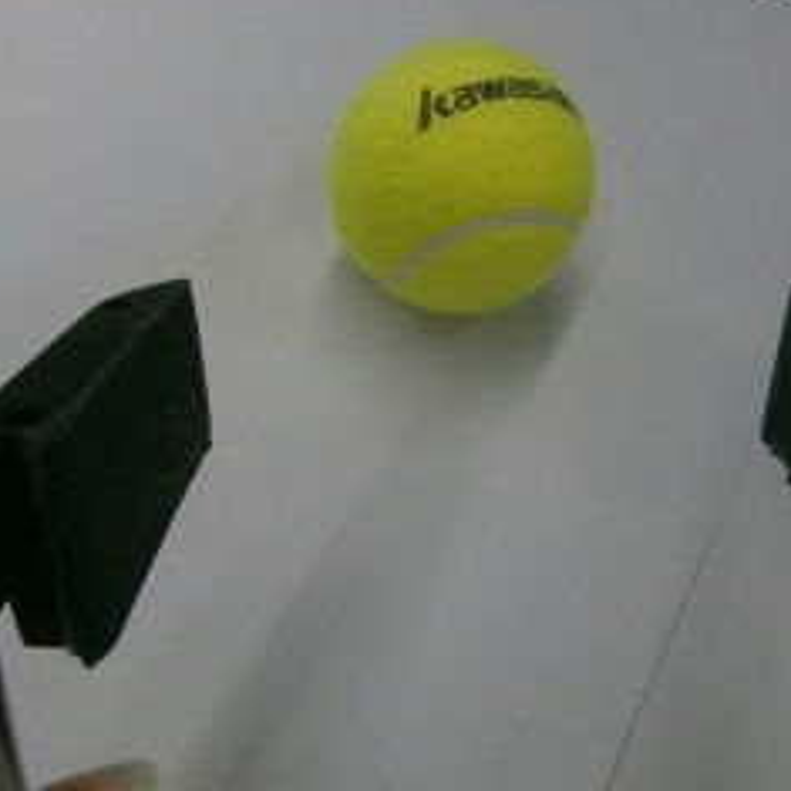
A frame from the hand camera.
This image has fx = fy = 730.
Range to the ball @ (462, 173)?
~158 mm
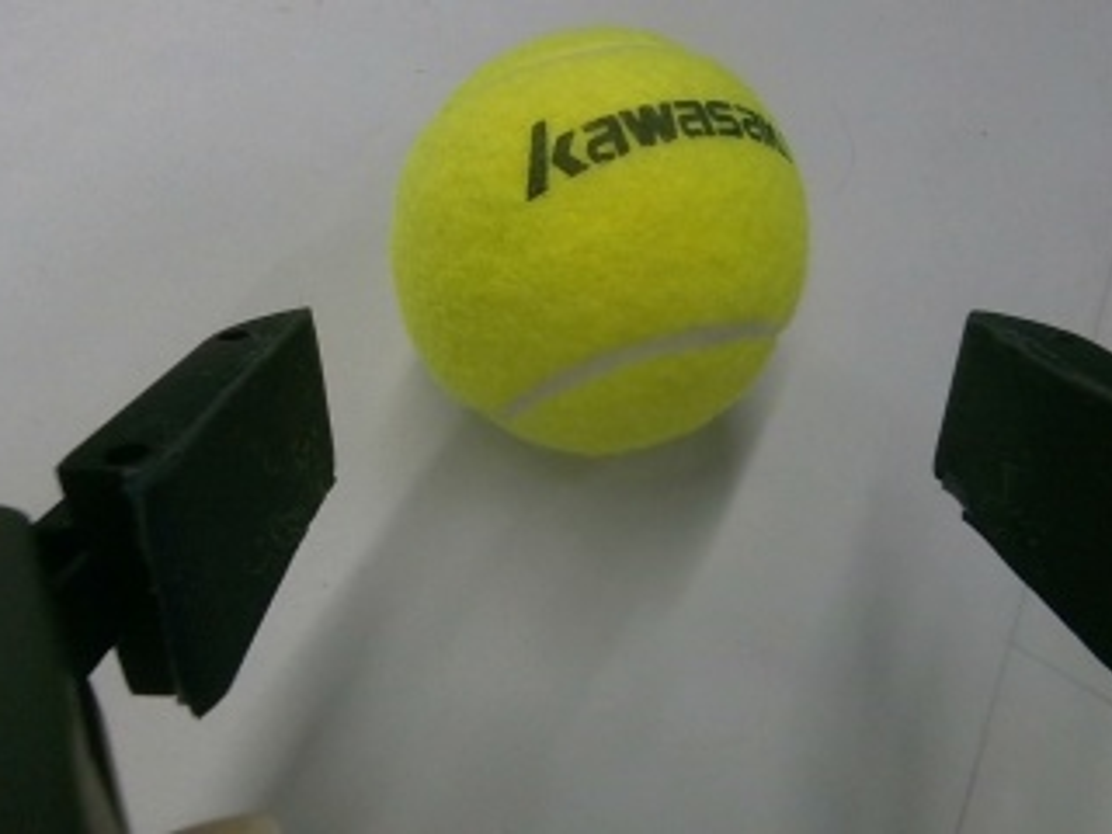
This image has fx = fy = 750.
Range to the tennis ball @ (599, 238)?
~96 mm
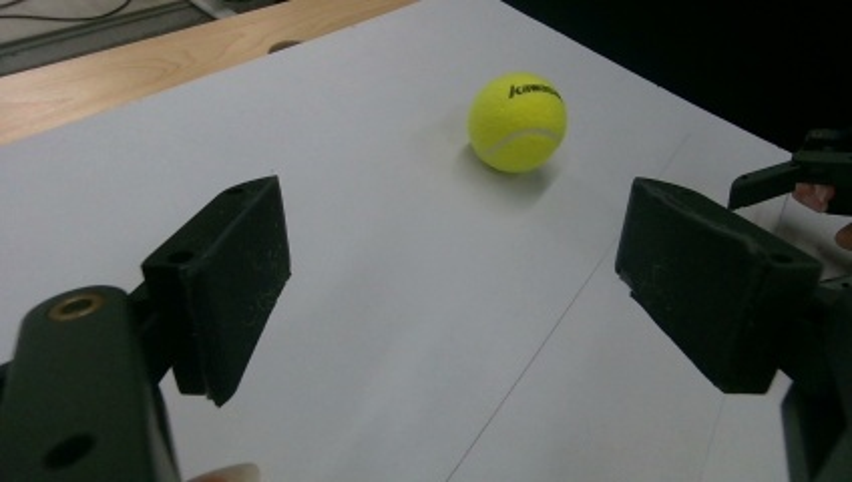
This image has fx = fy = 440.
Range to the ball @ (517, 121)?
~272 mm
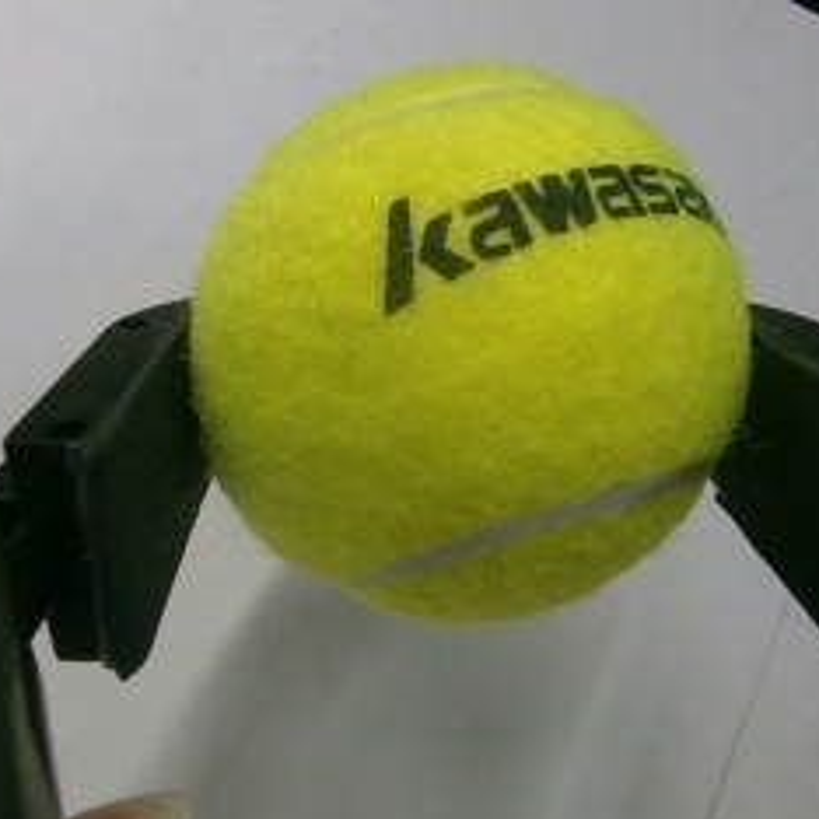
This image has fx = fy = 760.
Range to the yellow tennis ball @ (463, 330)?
~72 mm
